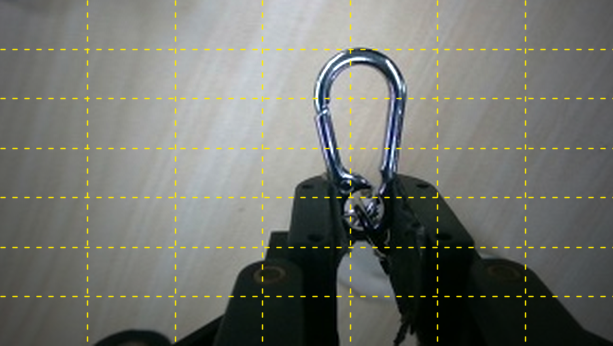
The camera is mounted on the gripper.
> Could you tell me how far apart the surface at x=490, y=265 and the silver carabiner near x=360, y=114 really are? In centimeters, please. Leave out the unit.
11.0
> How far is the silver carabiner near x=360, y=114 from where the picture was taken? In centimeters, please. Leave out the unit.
17.4
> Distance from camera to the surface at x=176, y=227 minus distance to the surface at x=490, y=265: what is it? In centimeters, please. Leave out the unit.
12.0
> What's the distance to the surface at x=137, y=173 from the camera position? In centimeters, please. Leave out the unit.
19.2
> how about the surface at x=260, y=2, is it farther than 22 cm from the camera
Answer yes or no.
No.
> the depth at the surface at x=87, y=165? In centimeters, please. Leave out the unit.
19.4
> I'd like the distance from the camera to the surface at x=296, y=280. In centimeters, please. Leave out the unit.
6.9
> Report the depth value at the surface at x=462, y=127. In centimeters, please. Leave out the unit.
16.9
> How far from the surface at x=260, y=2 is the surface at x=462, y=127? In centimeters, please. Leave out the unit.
9.9
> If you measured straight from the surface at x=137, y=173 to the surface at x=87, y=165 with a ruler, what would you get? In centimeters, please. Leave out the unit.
2.4
